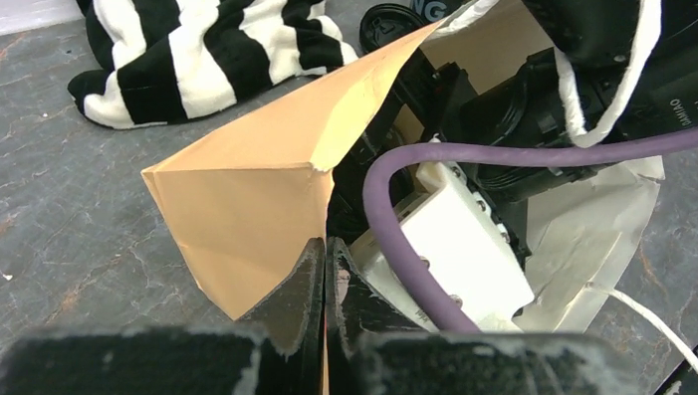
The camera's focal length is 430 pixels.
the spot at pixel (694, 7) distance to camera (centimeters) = 13.2
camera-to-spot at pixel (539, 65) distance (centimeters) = 18.2
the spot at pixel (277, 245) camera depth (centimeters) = 17.1
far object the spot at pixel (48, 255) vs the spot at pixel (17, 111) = spot at pixel (17, 111)
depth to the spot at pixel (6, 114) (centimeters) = 43.4
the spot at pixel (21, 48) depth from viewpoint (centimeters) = 48.9
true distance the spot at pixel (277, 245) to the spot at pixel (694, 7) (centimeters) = 15.7
